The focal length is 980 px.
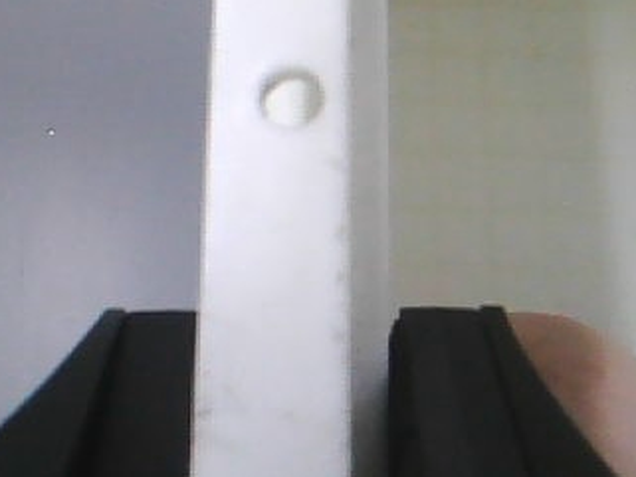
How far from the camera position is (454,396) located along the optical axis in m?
0.095

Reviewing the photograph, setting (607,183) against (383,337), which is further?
(607,183)

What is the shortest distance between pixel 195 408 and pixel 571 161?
0.854 ft

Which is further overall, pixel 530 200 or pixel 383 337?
pixel 530 200

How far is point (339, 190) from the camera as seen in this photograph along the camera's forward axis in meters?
0.094

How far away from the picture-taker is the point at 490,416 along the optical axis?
0.307 feet

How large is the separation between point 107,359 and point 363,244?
0.092 ft

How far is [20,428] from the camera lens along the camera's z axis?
0.291 feet

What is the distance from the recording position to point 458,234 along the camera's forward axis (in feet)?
1.060

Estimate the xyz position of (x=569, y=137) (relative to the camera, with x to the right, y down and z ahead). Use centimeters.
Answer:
(8.4, -3.4, 32.8)

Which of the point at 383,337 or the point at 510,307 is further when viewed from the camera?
the point at 510,307

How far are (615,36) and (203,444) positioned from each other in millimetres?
284

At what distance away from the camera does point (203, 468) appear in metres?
0.086

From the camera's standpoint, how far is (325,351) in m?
0.091

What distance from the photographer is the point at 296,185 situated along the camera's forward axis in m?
0.094

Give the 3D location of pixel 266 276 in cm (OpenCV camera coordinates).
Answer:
(-0.5, 0.3, 9.3)

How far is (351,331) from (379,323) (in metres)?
0.013

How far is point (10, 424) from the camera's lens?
0.089 meters

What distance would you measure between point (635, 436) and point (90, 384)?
203 mm

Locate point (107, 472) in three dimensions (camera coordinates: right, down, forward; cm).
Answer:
(-1.8, 2.0, 8.9)
